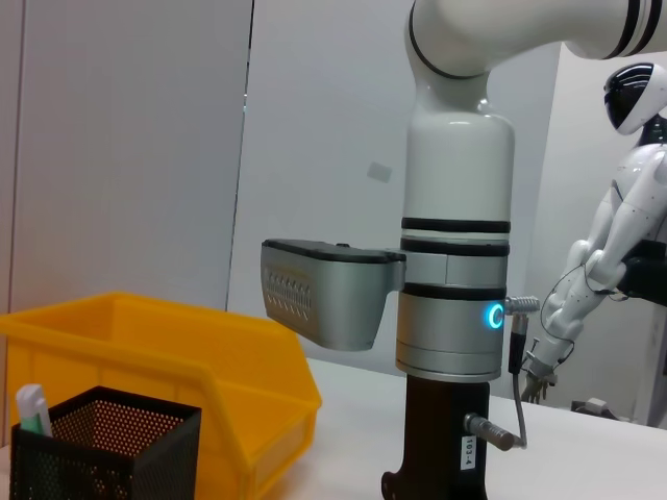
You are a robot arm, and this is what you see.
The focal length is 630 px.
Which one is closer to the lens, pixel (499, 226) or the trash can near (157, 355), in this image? pixel (499, 226)
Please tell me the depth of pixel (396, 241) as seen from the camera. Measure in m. 0.834 m
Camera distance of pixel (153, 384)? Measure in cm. 43.2 cm
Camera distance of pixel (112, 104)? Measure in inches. 23.5 in
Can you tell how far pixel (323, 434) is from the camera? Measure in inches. 24.3 in
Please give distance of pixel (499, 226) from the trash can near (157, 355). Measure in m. 0.236 m
